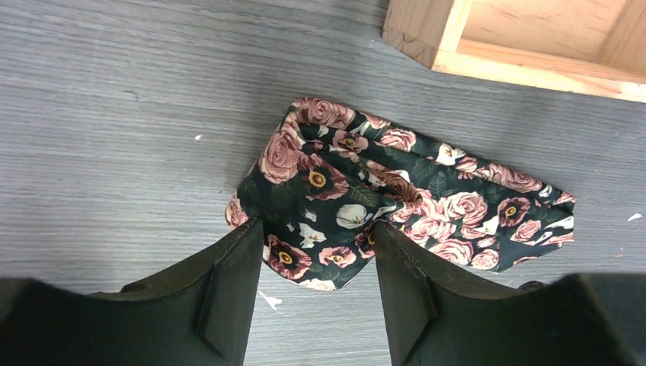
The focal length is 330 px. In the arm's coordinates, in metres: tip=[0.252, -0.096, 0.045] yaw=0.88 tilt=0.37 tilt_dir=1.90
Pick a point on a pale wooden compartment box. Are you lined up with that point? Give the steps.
Pale wooden compartment box: pixel (557, 45)
Going straight down, the gripper lands at: (317, 224)
Error right in the image: about 0.122 m
Error up in the image: about 0.068 m
Image right, in the arm's axes = (cos(yaw), sin(yaw)) = (cos(0.88), sin(0.88)) = (0.637, 0.771)
Image up, in the arm's axes = (-sin(yaw), cos(yaw)) = (-0.771, 0.637)
Move = error right * image right + error up * image up = 0.122 * (0.637, 0.771) + 0.068 * (-0.771, 0.637) = (0.025, 0.137) m
New position = tip + move = (0.252, -0.096) + (0.025, 0.137) = (0.277, 0.041) m
Length of the move = sqrt(0.025^2 + 0.137^2) = 0.139 m
Lined up (within 0.02 m)? 0.139 >= 0.02, so no
